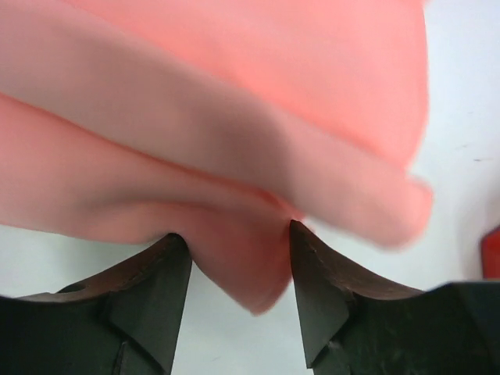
Q: Is the cloth located at (212, 121) inside 10 cm of the manipulator's finger tips? Return JSON.
A: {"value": true}
